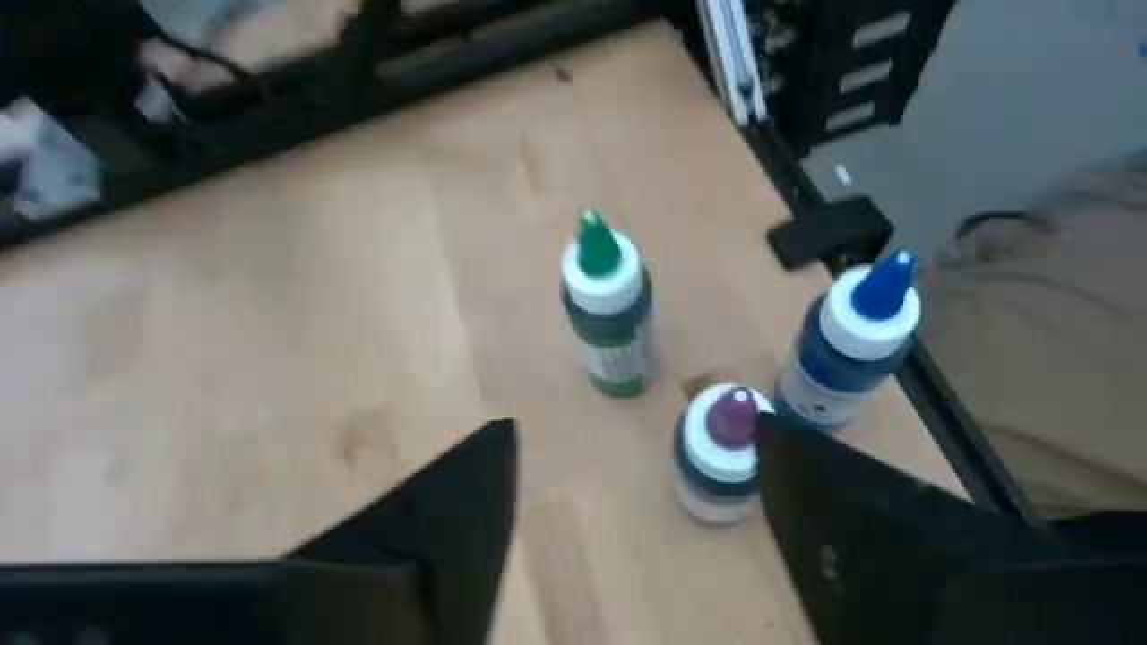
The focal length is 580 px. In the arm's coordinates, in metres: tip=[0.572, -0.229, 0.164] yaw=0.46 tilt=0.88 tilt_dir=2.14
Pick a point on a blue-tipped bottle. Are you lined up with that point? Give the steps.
Blue-tipped bottle: pixel (862, 319)
Where the gripper would land if lowered straight down: (652, 558)
Error right in the image ≈ 0.070 m
Error up in the image ≈ 0.053 m
Image right, in the arm's axes = (cos(yaw), sin(yaw)) = (cos(0.46), sin(0.46)) = (0.896, 0.444)
Image up, in the arm's axes = (-sin(yaw), cos(yaw)) = (-0.444, 0.896)
Move = error right × image right + error up × image up = 0.070 × (0.896, 0.444) + 0.053 × (-0.444, 0.896) = (0.039, 0.079) m
Target = tip + move = (0.572, -0.229) + (0.039, 0.079) = (0.611, -0.150) m
Length of the move = √(0.039² + 0.079²) = 0.088 m
Lined up (within 0.02 m)? 0.088 ≥ 0.02, so no
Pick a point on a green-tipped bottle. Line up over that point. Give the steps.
Green-tipped bottle: pixel (606, 292)
Where the gripper would land if lowered straight down: (652, 558)
Error right in the image ≈ -0.008 m
Error up in the image ≈ 0.068 m
Image right, in the arm's axes = (cos(yaw), sin(yaw)) = (cos(0.46), sin(0.46)) = (0.896, 0.444)
Image up, in the arm's axes = (-sin(yaw), cos(yaw)) = (-0.444, 0.896)
Move = error right × image right + error up × image up = -0.008 × (0.896, 0.444) + 0.068 × (-0.444, 0.896) = (-0.037, 0.057) m
Target = tip + move = (0.572, -0.229) + (-0.037, 0.057) = (0.535, -0.172) m
Length of the move = √((-0.037)² + 0.057²) = 0.068 m
Lined up to begin with (within 0.02 m)? 0.068 ≥ 0.02, so no
